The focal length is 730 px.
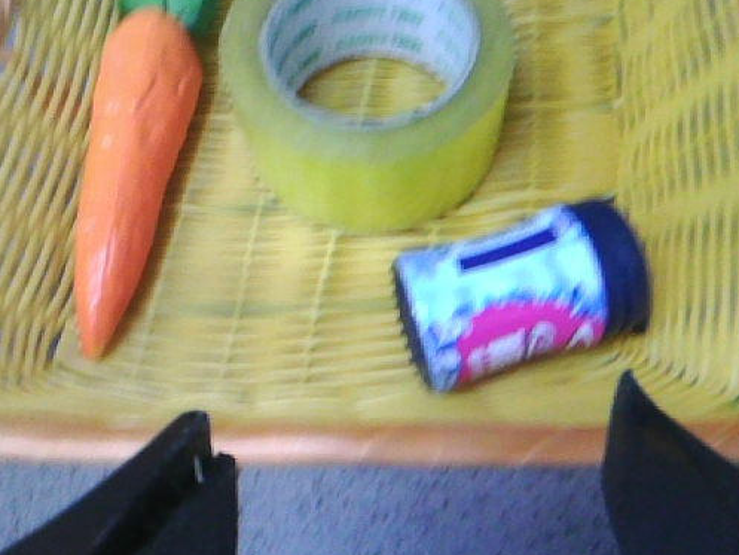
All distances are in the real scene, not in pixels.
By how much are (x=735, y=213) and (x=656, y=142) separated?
0.06 metres

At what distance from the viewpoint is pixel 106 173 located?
0.28 metres

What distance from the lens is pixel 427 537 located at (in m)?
0.25

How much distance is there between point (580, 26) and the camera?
0.33 meters

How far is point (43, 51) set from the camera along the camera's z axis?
307mm

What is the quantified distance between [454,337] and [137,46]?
7.11 inches

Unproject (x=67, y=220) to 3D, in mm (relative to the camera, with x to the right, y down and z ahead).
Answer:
(-118, -22, 294)

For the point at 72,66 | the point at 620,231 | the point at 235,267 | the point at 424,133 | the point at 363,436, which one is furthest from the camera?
the point at 72,66

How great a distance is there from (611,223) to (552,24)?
142 millimetres

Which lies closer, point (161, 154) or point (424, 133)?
point (424, 133)

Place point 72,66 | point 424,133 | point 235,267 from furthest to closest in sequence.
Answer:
point 72,66 → point 235,267 → point 424,133

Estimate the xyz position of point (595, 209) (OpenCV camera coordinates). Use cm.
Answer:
(7.5, -2.3, 23.8)

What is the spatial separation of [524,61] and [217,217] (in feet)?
0.50

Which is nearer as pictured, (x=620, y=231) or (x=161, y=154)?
(x=620, y=231)

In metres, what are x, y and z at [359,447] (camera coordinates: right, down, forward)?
(-0.003, 0.046, 0.200)

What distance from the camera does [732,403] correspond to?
21.2cm

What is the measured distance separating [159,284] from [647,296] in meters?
0.18

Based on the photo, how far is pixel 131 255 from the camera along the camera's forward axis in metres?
0.28

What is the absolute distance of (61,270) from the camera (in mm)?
287

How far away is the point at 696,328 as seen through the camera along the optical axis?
235 millimetres

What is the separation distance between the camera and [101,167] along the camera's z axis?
0.939 feet

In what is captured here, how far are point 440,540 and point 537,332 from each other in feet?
0.26

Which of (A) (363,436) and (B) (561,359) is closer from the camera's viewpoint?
(A) (363,436)
